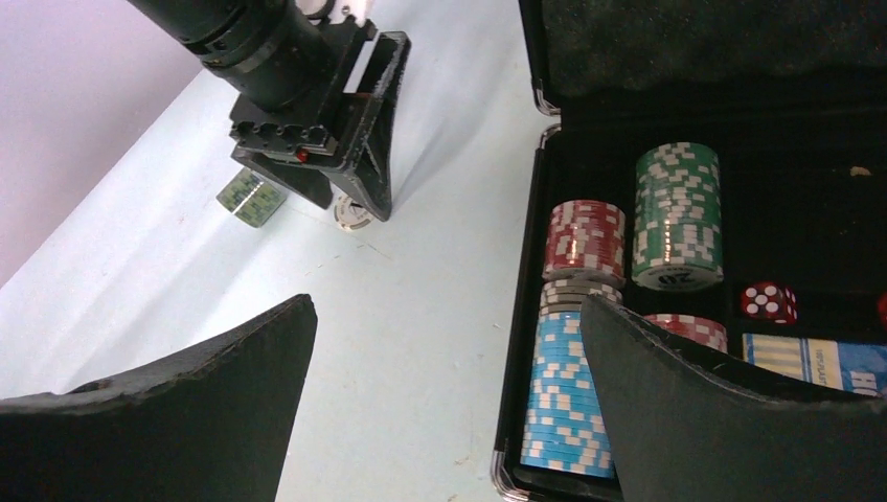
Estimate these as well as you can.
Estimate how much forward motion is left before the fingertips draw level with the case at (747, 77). 5.4 inches
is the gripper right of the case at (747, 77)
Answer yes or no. no
